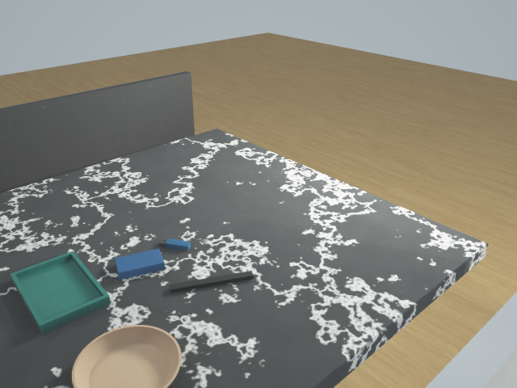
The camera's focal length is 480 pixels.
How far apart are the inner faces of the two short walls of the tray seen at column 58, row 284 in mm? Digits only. 125
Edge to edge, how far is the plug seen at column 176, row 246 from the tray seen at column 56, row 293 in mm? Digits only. 120
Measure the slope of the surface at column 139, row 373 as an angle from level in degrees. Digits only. 0
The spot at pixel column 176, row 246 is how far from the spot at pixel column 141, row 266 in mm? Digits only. 76
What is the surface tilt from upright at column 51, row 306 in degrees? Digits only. 90
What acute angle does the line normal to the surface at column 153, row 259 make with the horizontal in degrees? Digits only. 90
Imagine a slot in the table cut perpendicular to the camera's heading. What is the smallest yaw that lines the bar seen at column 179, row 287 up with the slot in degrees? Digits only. 16
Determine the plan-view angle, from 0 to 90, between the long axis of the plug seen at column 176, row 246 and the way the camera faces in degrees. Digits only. 76
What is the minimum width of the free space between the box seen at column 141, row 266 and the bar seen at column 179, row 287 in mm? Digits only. 45
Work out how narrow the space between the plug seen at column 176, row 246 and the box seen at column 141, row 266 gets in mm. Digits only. 21
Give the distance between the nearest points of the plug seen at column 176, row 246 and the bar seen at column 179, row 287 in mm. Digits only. 86
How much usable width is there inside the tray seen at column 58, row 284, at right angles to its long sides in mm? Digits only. 82
